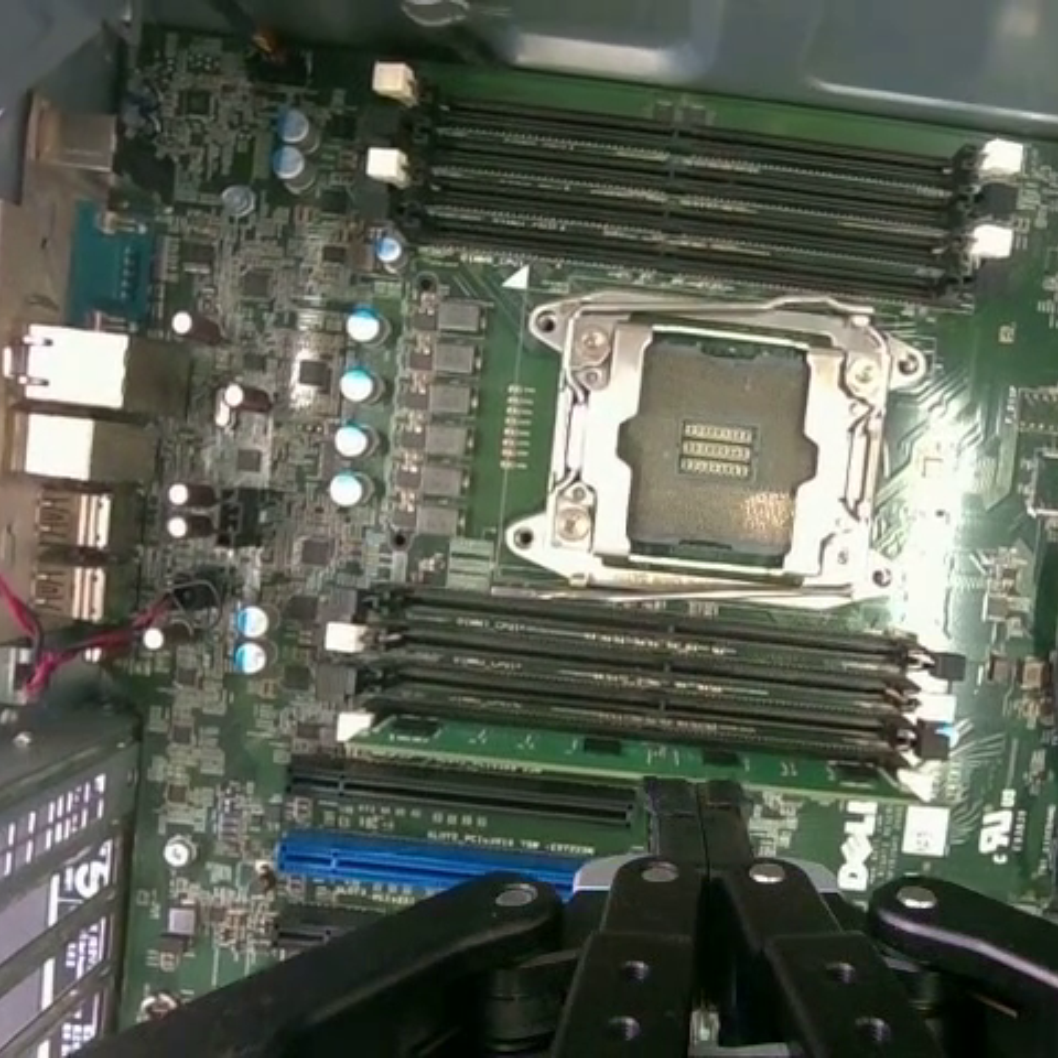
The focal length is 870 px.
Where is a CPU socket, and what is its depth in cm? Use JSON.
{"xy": [717, 439], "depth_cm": 22.4}
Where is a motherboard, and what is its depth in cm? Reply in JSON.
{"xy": [640, 435], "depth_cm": 22.3}
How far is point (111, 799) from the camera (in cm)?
21.7
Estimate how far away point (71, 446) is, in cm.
19.6
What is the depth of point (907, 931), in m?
0.095
